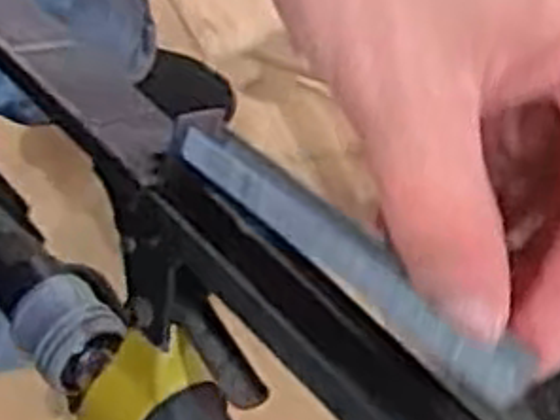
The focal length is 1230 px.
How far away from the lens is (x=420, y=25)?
9.39 inches

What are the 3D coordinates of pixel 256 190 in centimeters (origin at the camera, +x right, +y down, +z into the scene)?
(-0.6, -0.5, 29.1)

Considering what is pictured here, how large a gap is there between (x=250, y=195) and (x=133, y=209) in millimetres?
53

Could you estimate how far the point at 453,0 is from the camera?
23.5 centimetres

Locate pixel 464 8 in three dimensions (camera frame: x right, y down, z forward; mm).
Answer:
(35, -39, 235)

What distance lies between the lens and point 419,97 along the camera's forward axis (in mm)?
243

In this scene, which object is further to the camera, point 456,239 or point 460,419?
point 460,419

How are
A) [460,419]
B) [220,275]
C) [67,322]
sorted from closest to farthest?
[460,419] → [220,275] → [67,322]

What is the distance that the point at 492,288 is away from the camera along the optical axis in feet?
0.83

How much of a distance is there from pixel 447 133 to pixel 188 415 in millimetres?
137

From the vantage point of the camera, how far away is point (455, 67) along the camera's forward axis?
0.786 ft

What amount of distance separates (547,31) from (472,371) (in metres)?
0.07

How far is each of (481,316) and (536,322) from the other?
1.3 cm

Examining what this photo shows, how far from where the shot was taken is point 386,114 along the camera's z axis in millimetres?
245

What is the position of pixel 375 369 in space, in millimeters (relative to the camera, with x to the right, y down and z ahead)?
(23, 38, 296)

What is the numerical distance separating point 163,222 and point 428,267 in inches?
3.78

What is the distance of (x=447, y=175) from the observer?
0.24m

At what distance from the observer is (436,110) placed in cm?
24.3

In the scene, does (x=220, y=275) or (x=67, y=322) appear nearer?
(x=220, y=275)

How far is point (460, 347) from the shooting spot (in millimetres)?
261

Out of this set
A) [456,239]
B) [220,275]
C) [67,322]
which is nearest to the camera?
[456,239]

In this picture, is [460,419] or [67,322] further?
[67,322]
